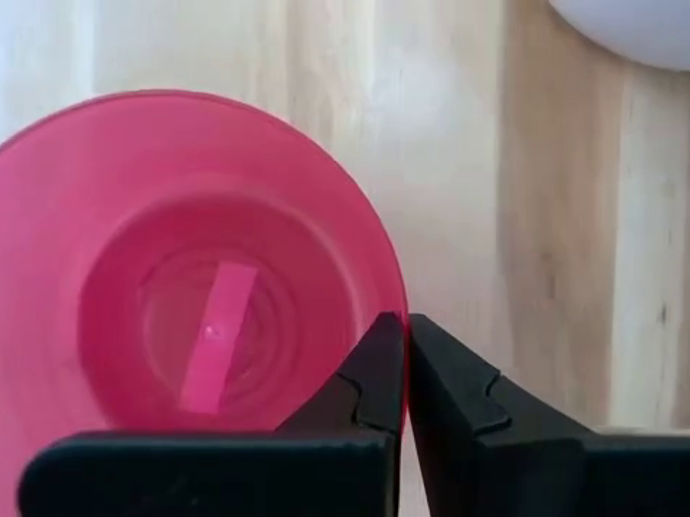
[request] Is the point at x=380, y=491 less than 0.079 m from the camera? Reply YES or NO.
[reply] YES.
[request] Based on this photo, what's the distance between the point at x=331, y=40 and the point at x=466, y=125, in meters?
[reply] About 0.055 m.
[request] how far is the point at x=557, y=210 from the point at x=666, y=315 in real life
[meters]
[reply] About 0.055 m.
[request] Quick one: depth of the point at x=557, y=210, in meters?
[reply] About 0.161 m.
